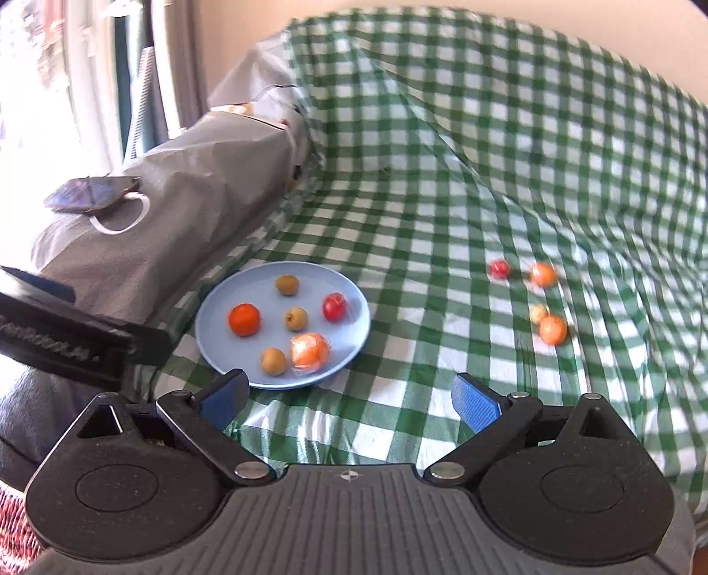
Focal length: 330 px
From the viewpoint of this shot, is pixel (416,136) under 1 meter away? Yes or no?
Yes
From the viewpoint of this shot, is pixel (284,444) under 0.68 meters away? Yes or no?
Yes
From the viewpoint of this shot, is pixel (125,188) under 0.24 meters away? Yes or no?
No
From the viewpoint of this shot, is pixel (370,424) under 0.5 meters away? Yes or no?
Yes
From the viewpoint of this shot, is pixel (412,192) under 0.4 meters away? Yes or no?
No
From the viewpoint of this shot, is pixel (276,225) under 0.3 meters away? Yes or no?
No
